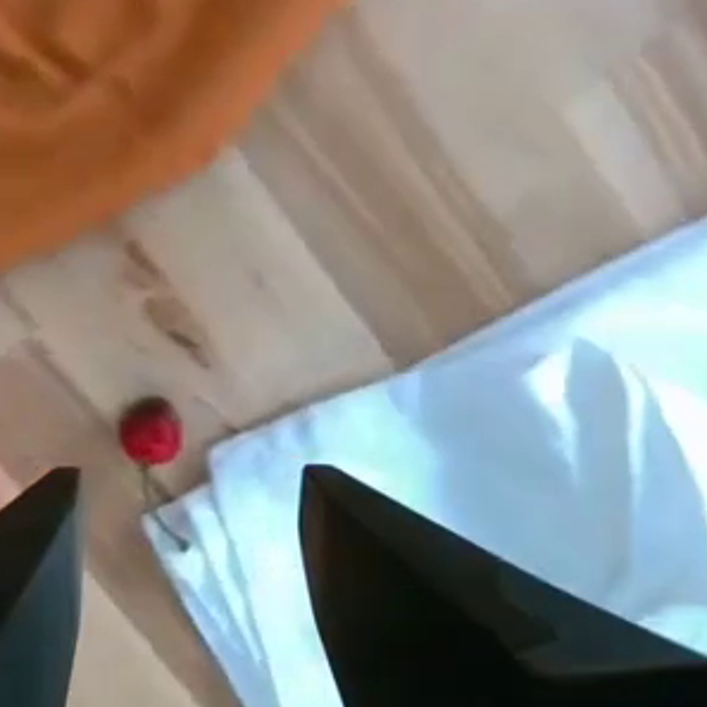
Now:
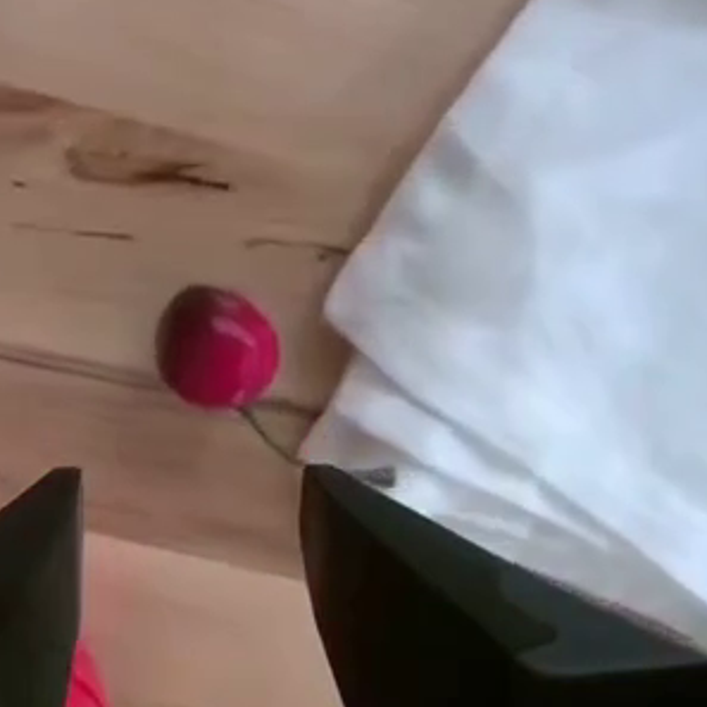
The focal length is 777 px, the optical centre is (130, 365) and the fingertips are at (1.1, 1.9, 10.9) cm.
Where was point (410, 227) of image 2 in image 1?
[269, 441]
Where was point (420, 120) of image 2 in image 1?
[302, 399]
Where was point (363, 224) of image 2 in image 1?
[250, 426]
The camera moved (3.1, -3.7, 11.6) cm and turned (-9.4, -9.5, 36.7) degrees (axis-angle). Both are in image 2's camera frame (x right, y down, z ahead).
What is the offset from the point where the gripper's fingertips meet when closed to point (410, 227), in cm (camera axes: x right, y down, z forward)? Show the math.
Match in image 1: (269, 441)
Lens distortion: small
With the camera's turn undone = (269, 441) rotated by (9.4, 9.5, -36.7) degrees = (379, 177)
Shift in y = 177 - 227 = -50 px
Pixels from centre = 177 - 365 = -188 px
Depth = (focal length · move down - pixels from centre · move ahead) / shift = (777 · (-3.7) - (-188) · 11.6) / (-50) = (-2874.9 - (-2180.8)) / (-50) = -694.1 / (-50) = 13.9 cm
Right of the camera = (x - centre x) · depth / focal length = (410 - 130) · 13.9 / 777 = 5.0 cm
Down from the camera = (y - centre y) · depth / focal length = (227 - 365) · 13.9 / 777 = -2.5 cm
Offset = (right, down, depth) - fingertips = (5.0, -2.5, 13.9) - (1.1, 1.9, 10.9) = (3.9, -4.4, 3.0) cm
Between the fingers? no
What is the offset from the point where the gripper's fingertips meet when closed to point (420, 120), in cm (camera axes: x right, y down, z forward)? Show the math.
Match in image 1: (302, 399)
Lens distortion: small
With the camera's turn undone = (302, 399) rotated by (9.4, 9.5, -36.7) degrees = (383, 118)
Shift in x = 383 - 420 = -37 px
Pixels from centre = 383 - 130 = 253 px
Depth = (focal length · move right - pixels from centre · move ahead) / shift = (777 · 3.1 - 253 · 11.6) / (-37) = (2408.7 - 2934.8) / (-37) = -526.1 / (-37) = 14.2 cm
Right of the camera = (x - centre x) · depth / focal length = (420 - 130) · 14.2 / 777 = 5.3 cm
Down from the camera = (y - centre y) · depth / focal length = (120 - 365) · 14.2 / 777 = -4.5 cm
Offset = (right, down, depth) - fingertips = (5.3, -4.5, 14.2) - (1.1, 1.9, 10.9) = (4.2, -6.4, 3.3) cm
Between the fingers? no
